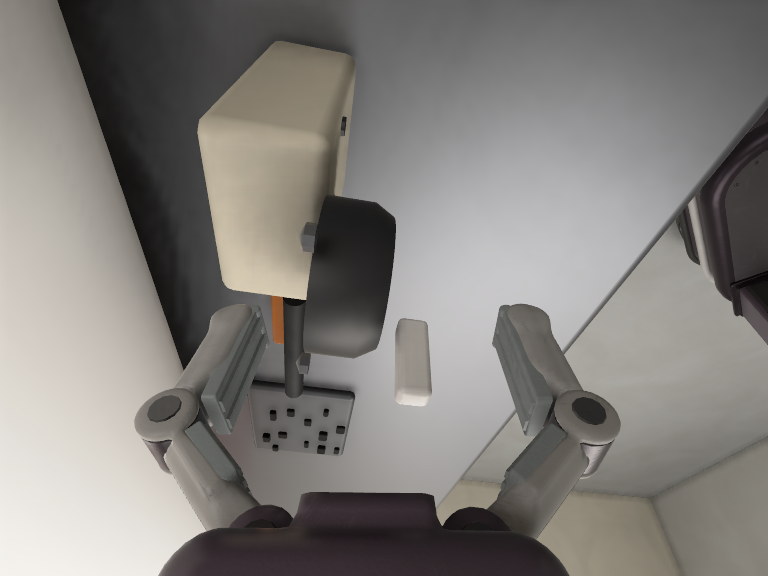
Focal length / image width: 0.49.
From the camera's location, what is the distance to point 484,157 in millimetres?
243

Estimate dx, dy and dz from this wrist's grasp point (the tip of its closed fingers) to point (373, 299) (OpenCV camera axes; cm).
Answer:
(-0.2, -0.7, -0.4)

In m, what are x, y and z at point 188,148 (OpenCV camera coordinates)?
(-0.123, -0.088, 0.245)

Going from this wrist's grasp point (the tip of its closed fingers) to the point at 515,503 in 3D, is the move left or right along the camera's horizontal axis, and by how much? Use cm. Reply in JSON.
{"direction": "right", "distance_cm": 2.6}

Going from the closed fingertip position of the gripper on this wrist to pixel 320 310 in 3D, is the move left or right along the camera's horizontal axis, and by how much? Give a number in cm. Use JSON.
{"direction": "left", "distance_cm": 1.7}

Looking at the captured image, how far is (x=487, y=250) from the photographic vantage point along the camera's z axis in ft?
0.96

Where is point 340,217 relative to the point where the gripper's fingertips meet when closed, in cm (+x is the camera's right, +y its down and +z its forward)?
(-1.2, -3.2, -0.1)

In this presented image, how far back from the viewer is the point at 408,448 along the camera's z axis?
0.54 meters

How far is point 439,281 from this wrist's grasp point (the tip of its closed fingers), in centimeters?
20.4

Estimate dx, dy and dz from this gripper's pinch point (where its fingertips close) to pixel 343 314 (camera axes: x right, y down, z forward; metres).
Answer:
(-0.011, -0.003, -0.005)

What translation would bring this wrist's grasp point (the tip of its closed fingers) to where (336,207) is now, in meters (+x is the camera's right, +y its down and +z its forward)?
(-0.014, -0.036, 0.002)

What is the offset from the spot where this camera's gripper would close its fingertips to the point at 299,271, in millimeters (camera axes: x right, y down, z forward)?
(-35, -18, 46)

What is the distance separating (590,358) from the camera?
166.3cm

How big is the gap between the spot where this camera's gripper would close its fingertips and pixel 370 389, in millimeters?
332

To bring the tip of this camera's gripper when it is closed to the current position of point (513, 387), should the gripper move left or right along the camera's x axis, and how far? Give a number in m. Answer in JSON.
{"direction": "right", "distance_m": 0.035}

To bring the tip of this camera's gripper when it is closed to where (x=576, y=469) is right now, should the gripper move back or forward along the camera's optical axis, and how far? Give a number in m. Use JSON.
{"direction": "back", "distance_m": 0.042}

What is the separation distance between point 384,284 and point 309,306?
2.3 centimetres

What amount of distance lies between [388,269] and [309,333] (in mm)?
31

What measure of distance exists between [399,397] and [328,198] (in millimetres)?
66

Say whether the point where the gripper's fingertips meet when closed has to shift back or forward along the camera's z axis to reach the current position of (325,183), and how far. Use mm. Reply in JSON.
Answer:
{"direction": "forward", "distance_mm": 20}
